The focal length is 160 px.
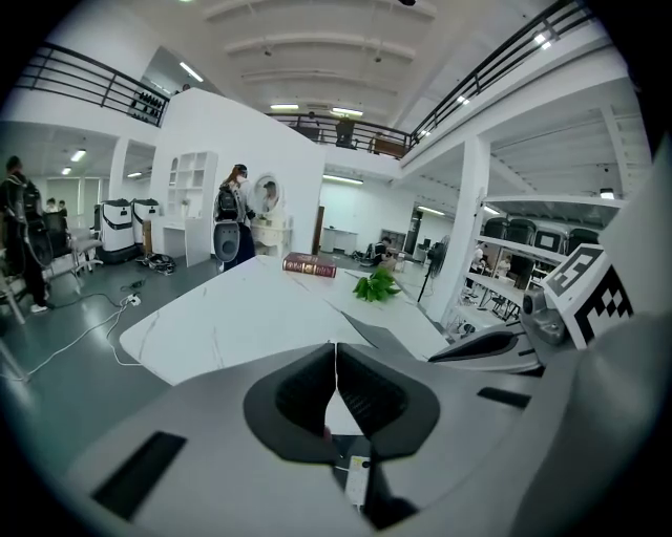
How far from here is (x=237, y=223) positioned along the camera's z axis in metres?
1.611

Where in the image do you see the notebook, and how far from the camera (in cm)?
(390, 336), 34.0 cm

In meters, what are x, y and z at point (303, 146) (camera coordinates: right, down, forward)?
(-0.469, -1.853, 2.180)

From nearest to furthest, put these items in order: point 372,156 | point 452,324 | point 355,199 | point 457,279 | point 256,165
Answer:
1. point 457,279
2. point 452,324
3. point 256,165
4. point 372,156
5. point 355,199

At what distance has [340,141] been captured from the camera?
366.3cm

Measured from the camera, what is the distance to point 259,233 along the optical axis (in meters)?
2.122

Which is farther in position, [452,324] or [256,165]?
[256,165]

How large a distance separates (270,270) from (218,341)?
0.409 m

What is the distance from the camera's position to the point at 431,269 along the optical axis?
8.003 feet

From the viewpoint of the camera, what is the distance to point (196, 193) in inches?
84.02

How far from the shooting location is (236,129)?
1.989 metres

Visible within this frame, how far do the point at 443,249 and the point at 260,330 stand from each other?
8.785ft

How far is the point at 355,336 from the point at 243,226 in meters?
1.926

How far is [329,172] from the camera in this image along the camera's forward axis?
4506 millimetres

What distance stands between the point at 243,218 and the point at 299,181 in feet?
3.655

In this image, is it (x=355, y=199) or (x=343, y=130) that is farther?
(x=355, y=199)

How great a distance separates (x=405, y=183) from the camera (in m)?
4.104

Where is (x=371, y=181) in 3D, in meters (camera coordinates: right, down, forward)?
(1.187, -2.566, 4.662)
